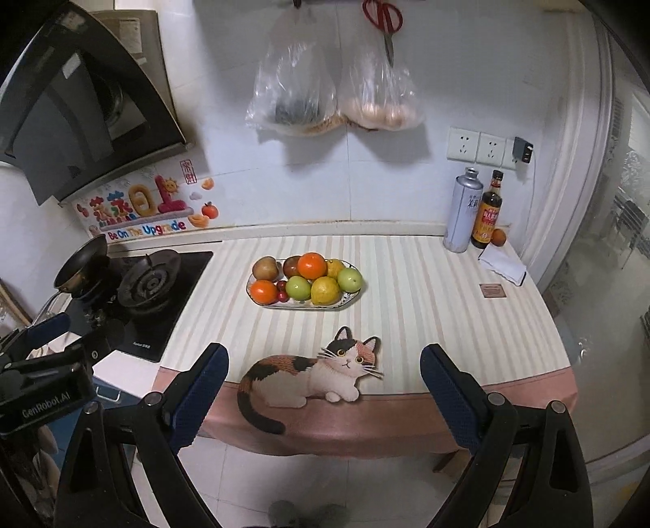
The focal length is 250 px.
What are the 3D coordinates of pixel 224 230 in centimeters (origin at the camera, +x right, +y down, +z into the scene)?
(-32.8, -15.2, 78.7)

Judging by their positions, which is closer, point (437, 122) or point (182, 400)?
point (182, 400)

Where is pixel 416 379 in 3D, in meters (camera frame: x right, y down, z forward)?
(0.178, 0.197, 0.428)

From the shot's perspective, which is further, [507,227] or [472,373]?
[507,227]

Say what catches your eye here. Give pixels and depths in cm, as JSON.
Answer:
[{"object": "oval plate", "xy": [345, 301], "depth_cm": 56.7}, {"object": "striped cloth", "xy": [427, 309], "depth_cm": 54.2}, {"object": "stove", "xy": [150, 284], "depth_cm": 65.6}]

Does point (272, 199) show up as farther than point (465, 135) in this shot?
Yes

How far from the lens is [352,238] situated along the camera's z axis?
753 millimetres

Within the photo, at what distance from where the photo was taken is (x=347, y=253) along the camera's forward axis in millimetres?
703

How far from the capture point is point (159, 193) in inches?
27.33

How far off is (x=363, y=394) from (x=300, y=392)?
0.117 m

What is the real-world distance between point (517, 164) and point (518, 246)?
0.309 meters

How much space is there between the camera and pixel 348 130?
0.544 meters

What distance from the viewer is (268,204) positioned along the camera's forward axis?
2.371ft

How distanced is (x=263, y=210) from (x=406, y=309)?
0.500 meters

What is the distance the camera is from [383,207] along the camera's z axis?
0.700m

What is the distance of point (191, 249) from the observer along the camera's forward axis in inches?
31.35

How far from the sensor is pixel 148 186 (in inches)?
26.38

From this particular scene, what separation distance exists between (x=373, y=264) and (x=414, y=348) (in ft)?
0.876
